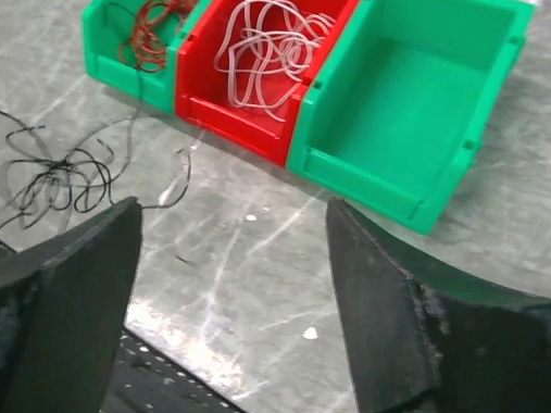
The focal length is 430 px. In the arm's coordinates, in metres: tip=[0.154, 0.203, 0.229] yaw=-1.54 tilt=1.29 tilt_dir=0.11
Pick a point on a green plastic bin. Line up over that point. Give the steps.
Green plastic bin: pixel (398, 104)
Going straight down, the gripper lands at: (314, 280)
Error right in the picture ≈ 0.084 m
Error up in the picture ≈ 0.150 m
Picture right, in the arm's axes = (cos(yaw), sin(yaw)) = (cos(-1.54), sin(-1.54)) = (0.031, -1.000)
Picture up, in the arm's axes = (-sin(yaw), cos(yaw)) = (1.000, 0.031)
Move = error right × picture right + error up × picture up = 0.084 × (0.031, -1.000) + 0.150 × (1.000, 0.031) = (0.153, -0.079) m
New position = tip + move = (0.154, 0.203) + (0.153, -0.079) = (0.307, 0.124) m
Distance to move = √(0.153² + (-0.079)²) = 0.172 m
Lined up already (within 0.02 m)? 0.172 ≥ 0.02, so no
